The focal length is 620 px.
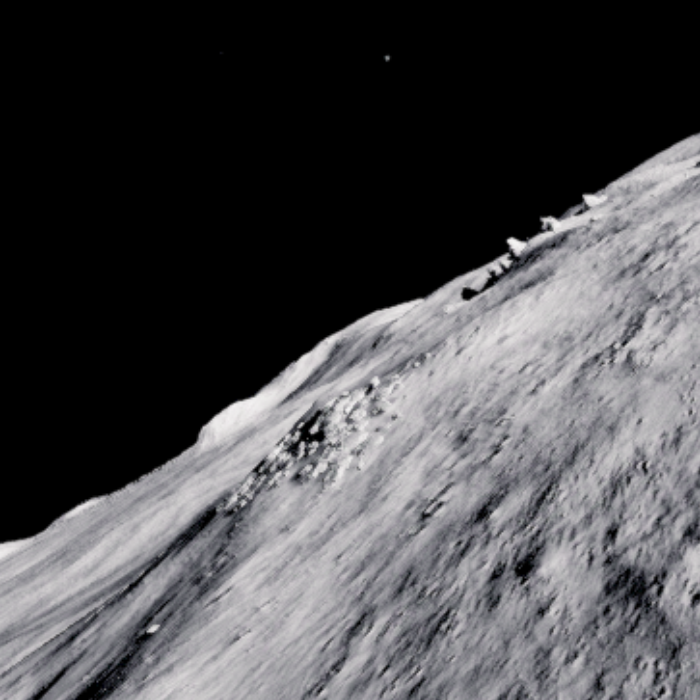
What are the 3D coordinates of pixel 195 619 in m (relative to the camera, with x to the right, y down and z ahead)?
(-6.38, 11.08, 27.75)

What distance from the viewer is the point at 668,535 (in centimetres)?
1442

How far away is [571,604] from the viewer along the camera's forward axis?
1447cm

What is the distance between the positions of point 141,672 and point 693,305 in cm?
2622

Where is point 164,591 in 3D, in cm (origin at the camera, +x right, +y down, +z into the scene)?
(-1049, 1349, 3776)

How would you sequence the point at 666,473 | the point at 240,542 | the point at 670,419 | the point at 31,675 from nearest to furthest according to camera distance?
1. the point at 666,473
2. the point at 670,419
3. the point at 240,542
4. the point at 31,675

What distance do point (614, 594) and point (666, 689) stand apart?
2786mm

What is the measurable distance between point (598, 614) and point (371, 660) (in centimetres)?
649

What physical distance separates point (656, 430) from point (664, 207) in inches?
1564

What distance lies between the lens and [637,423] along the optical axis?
19.5m

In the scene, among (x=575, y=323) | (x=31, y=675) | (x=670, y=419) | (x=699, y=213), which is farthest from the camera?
(x=31, y=675)

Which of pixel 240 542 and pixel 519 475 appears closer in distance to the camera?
pixel 519 475

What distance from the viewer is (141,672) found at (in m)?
26.0

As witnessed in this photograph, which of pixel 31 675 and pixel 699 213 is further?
pixel 31 675

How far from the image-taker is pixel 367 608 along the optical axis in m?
20.0

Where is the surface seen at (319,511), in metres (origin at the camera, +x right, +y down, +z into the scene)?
(-1.39, 7.52, 30.75)

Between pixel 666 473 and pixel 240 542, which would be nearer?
pixel 666 473

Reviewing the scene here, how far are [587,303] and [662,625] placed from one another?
23154mm

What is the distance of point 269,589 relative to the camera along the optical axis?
26.3 m

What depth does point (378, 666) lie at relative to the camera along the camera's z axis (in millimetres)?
16931

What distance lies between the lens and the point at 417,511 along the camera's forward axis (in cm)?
2390

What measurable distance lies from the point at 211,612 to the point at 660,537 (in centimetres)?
1942

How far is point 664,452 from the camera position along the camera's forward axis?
56.7ft
